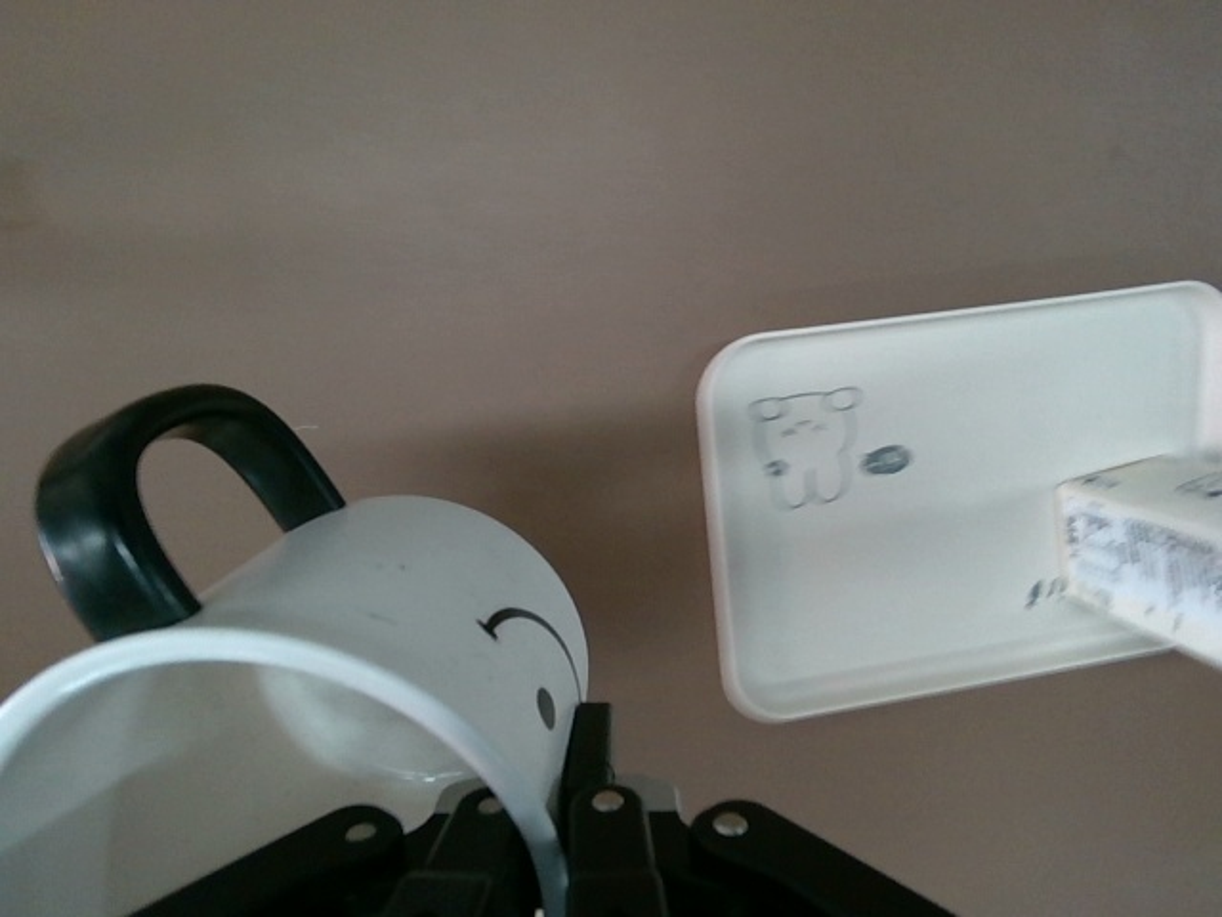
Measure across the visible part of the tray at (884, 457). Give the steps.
True size ≈ 22.3 cm
Edges: (950, 312), (995, 680)
Size in the image = √((995 − 950)² + (680 − 312)²) = 371 px
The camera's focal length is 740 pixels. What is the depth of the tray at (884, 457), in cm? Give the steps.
Distance from the camera = focal length × true size / size in the image = 740 × 22.3 / 371 = 44.5 cm
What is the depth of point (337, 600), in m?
0.124
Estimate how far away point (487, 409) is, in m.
0.381
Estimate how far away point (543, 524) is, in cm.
39.6
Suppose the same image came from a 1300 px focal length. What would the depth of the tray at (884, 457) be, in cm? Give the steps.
Distance from the camera = focal length × true size / size in the image = 1300 × 22.3 / 371 = 78.1 cm
